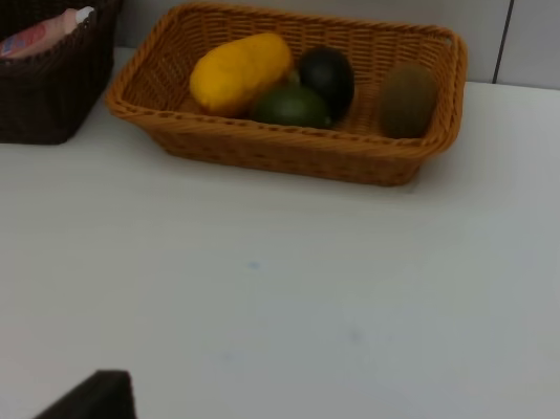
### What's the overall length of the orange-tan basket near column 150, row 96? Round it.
It comes to about 12 inches.

